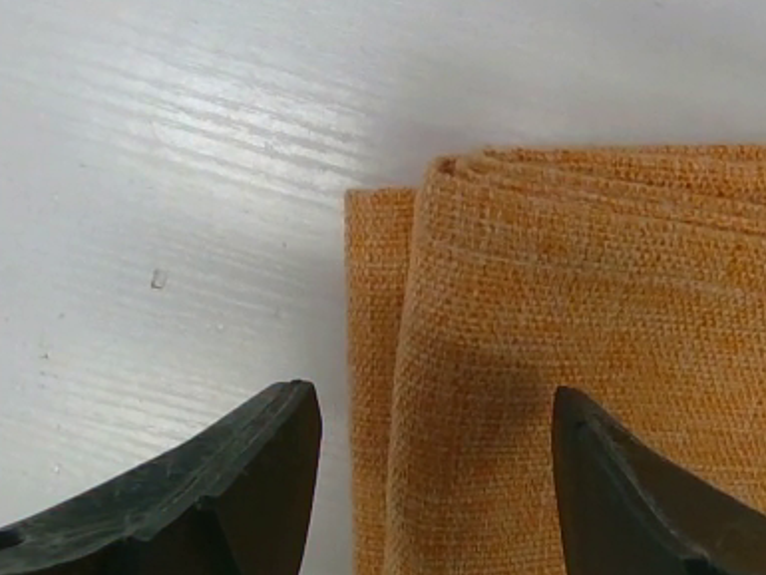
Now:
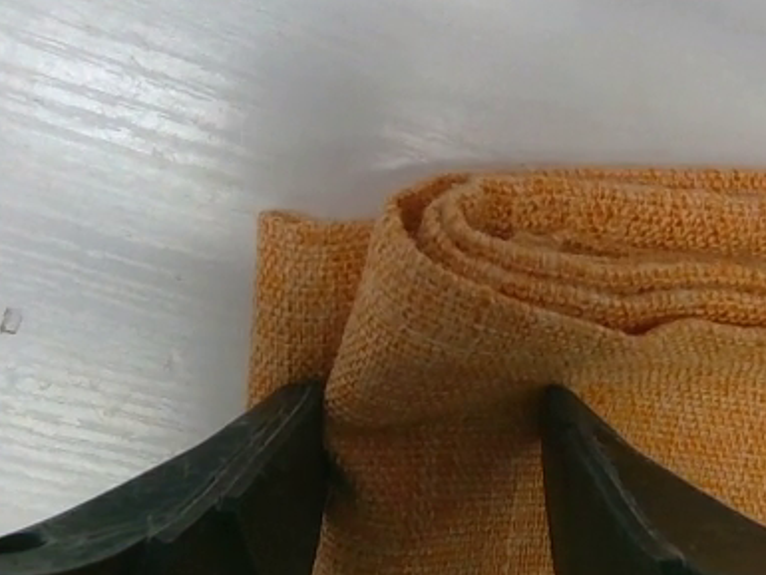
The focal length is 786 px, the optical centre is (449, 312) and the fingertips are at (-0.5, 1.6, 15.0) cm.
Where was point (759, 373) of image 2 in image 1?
[764, 330]
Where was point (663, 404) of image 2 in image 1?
[682, 365]
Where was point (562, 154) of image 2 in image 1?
[604, 138]
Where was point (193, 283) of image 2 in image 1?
[296, 249]
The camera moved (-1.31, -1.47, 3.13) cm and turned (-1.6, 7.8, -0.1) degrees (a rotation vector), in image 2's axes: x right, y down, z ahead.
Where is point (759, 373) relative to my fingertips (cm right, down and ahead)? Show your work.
Match in image 1: (764, 330)
Lens distortion: small
Without the rotation = (764, 330) rotated by (1.6, -7.8, 0.1) degrees = (645, 308)
Disparity in x = 645 - 759 = -114 px
Pixels from centre = 645 - 449 = 196 px
Depth = (focal length · move right - pixels from centre · move ahead) / disparity = (786 · (-1.31) - 196 · 3.13) / (-114) = (-1029.66 - 613.48) / (-114) = -1643.14 / (-114) = 14.4 cm
Right of the camera = (x - centre x) · depth / focal length = (759 - 449) · 14.4 / 786 = 5.7 cm
Down from the camera = (y - centre y) · depth / focal length = (373 - 312) · 14.4 / 786 = 1.1 cm
From the fingertips = (right, down, depth) - fingertips = (5.7, 1.1, 14.4) - (-0.5, 1.6, 15.0) = (6.2, -0.5, -0.6) cm
If I closed now, would that point be between the fingertips? no
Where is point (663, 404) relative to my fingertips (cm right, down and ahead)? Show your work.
Match in image 1: (682, 365)
Lens distortion: small
Without the rotation = (682, 365) rotated by (1.6, -7.8, 0.1) degrees = (569, 342)
Disparity in x = 569 - 663 = -94 px
Pixels from centre = 569 - 449 = 120 px
Depth = (focal length · move right - pixels from centre · move ahead) / disparity = (786 · (-1.31) - 120 · 3.13) / (-94) = (-1029.66 - 375.6) / (-94) = -1405.26 / (-94) = 14.9 cm
Right of the camera = (x - centre x) · depth / focal length = (663 - 449) · 14.9 / 786 = 4.1 cm
Down from the camera = (y - centre y) · depth / focal length = (404 - 312) · 14.9 / 786 = 1.7 cm
From the fingertips = (right, down, depth) - fingertips = (4.1, 1.7, 14.9) - (-0.5, 1.6, 15.0) = (4.6, 0.1, -0.1) cm
If I closed now, would that point be between the fingertips? maybe
